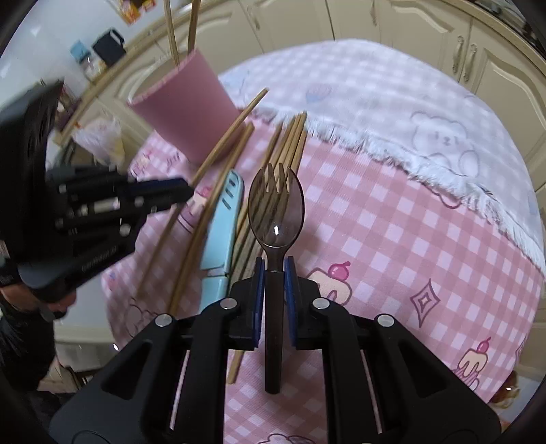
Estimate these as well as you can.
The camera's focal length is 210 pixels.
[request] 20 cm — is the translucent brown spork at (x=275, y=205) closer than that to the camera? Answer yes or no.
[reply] Yes.
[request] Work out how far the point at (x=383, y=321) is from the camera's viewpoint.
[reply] 6.1 cm.
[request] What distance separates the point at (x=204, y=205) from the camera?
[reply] It's roughly 20.2 cm from the lens.
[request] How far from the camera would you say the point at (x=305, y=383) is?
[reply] Close to 11.7 cm.
